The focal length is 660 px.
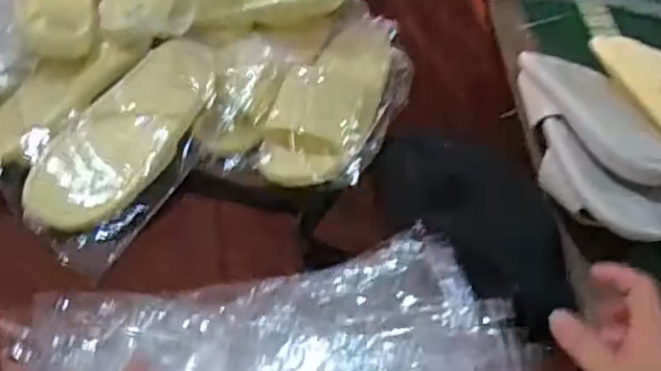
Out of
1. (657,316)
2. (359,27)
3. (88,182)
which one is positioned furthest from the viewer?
(359,27)

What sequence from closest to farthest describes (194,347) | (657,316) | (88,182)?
(657,316)
(194,347)
(88,182)

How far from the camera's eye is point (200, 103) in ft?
2.416

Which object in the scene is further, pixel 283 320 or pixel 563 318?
pixel 283 320

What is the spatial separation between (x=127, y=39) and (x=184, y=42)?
6.4 centimetres

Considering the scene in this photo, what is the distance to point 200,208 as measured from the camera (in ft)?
2.313

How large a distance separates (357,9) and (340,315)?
1.458 feet

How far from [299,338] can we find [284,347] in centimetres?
1.6

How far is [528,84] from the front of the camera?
76.1cm

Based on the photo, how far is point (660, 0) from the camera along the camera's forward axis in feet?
3.104

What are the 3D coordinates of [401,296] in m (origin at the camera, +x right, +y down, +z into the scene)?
(0.065, 0.102, 0.603)

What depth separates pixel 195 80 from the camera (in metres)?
0.742

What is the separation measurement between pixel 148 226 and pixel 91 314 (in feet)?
0.483

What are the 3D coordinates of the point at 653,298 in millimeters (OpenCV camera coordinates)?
(228, 80, 465)

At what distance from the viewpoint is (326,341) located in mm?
597

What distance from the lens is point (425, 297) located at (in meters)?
0.596

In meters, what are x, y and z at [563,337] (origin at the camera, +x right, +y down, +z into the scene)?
(0.171, 0.111, 0.483)

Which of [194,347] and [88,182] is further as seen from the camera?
[88,182]

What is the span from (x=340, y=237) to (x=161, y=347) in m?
0.228

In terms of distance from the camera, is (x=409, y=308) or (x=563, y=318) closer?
(x=563, y=318)

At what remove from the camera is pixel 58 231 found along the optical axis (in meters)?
0.657

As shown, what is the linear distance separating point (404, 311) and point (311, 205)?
0.180 meters

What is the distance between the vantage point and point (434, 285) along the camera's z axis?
59.7cm
